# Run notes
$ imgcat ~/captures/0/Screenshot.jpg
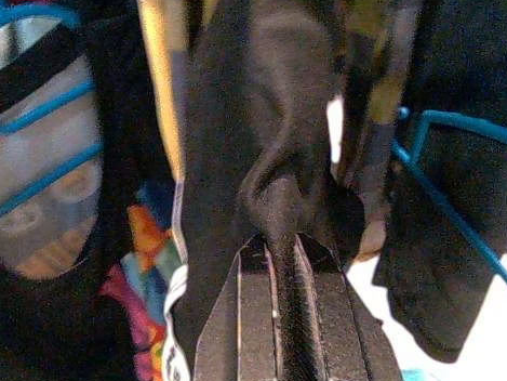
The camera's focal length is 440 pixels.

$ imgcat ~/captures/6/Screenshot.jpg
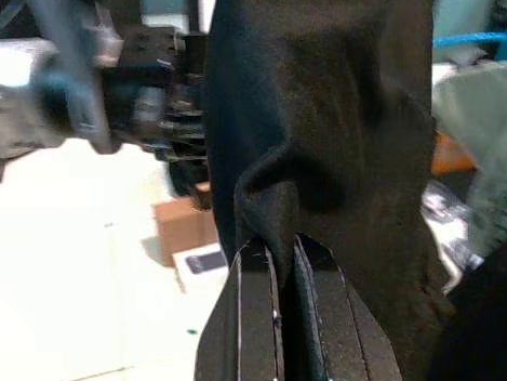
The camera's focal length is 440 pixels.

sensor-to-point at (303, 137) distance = 10.9 cm.
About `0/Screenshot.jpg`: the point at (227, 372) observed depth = 6.8 cm.
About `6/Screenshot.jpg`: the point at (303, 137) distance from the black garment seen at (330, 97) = 1.9 cm.
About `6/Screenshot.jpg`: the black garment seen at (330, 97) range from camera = 12.0 cm.
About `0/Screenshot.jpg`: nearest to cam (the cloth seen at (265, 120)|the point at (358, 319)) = The point at (358, 319).
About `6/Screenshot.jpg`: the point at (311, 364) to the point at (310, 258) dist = 2.2 cm.
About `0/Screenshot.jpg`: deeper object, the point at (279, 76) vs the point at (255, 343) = The point at (279, 76).
